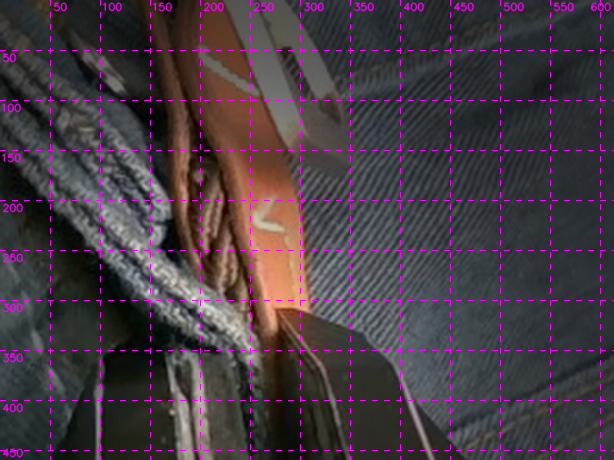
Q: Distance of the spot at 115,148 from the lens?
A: 9.0cm
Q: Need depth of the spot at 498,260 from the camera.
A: 13.7cm
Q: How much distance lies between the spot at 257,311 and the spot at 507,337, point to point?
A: 5.5cm
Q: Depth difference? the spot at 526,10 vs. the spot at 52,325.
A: 7.2cm
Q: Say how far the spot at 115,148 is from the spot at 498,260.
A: 6.6cm
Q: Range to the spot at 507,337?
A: 13.2cm
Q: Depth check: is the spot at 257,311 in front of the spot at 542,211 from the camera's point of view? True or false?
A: true
